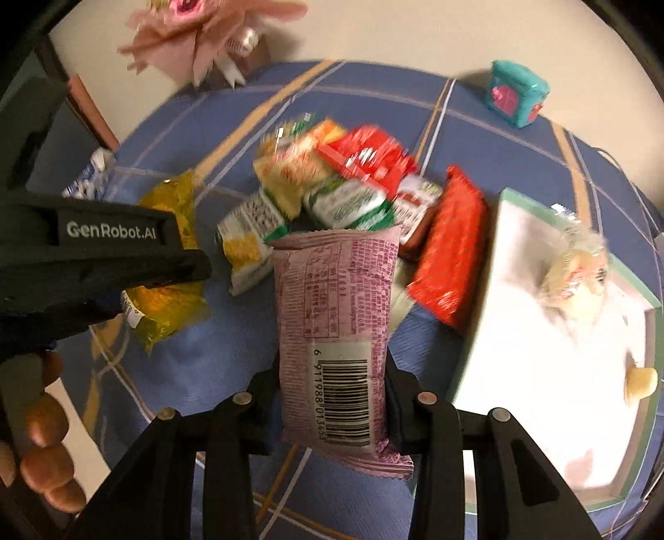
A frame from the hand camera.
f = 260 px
### checking depth order, the yellow packet seen at (168, 307) or point (249, 259) nearer the camera?
The yellow packet seen at (168, 307).

### Find the distance between point (285, 469) and point (356, 292). A rough figure will do.
133 mm.

### Report the depth value at point (243, 395). A rough figure will do.
77 mm.

### Tell me the distance between the camera and the pink-purple snack packet. A rough figure will do.
85 mm.

